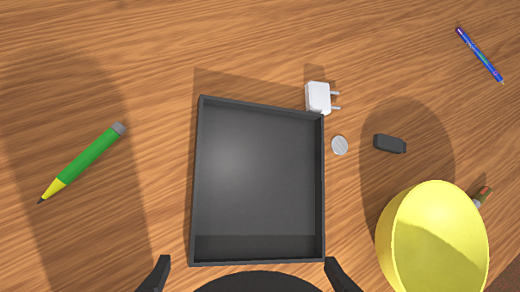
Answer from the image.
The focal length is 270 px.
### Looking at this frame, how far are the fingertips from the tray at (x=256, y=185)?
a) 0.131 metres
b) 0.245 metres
a)

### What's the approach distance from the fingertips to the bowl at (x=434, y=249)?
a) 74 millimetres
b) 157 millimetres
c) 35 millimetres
b)

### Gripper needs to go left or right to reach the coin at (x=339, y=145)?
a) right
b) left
a)

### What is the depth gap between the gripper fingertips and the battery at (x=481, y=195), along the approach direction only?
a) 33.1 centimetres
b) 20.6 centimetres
b)

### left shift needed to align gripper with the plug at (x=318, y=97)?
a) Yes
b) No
b)

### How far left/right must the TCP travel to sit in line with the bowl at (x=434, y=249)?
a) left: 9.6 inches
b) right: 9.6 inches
b)

